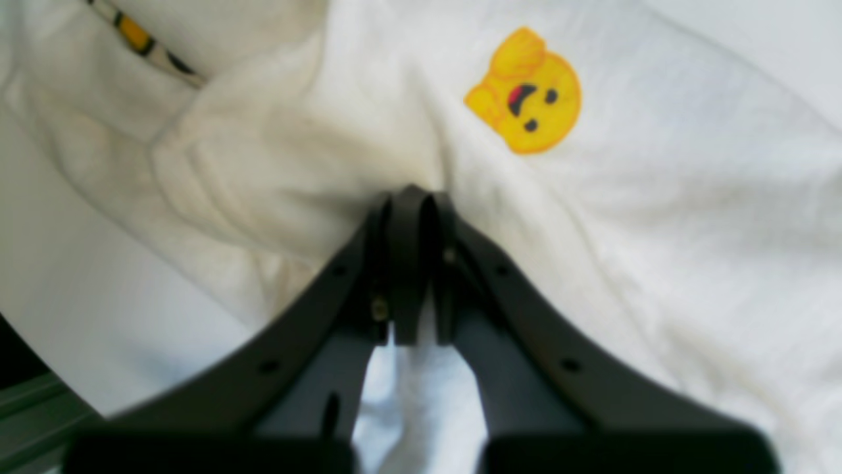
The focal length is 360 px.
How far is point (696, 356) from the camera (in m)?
0.117
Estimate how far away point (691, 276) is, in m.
0.115
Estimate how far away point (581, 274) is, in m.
0.119
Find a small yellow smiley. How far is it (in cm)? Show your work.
Pixel: (524, 99)
Endpoints: (491, 58), (566, 133)
Apparent size = √((566 − 491)² + (133 − 58)²) = 106 px
Actual size ≈ 3.5 cm
Depth = focal length × actual size / apparent size = 360 × 3.5 / 106 = 11.9 cm
